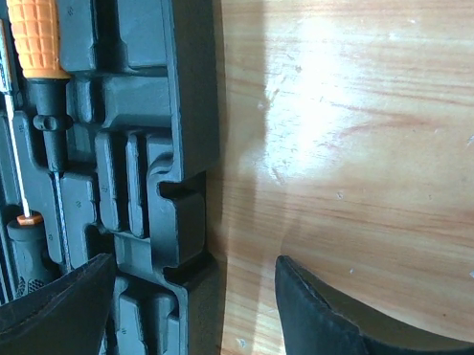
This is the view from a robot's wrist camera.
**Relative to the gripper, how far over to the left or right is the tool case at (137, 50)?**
Best guess: 19 millimetres left.

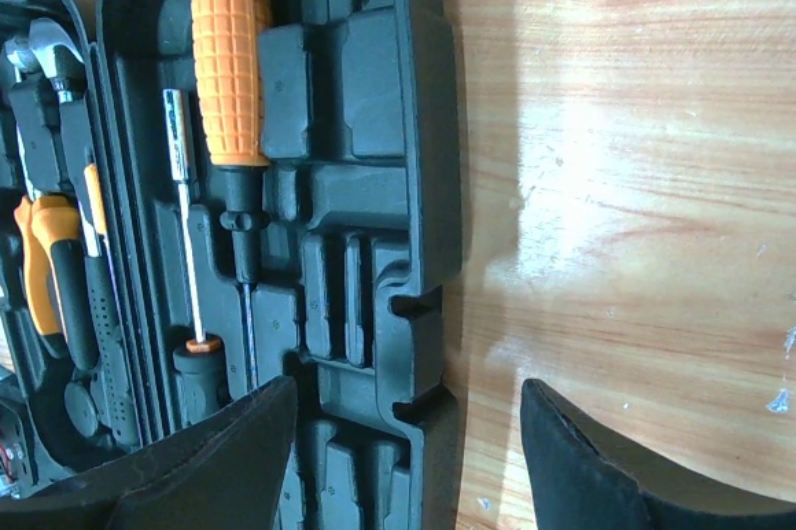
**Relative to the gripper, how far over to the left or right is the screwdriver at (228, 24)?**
Best guess: 57 millimetres left.

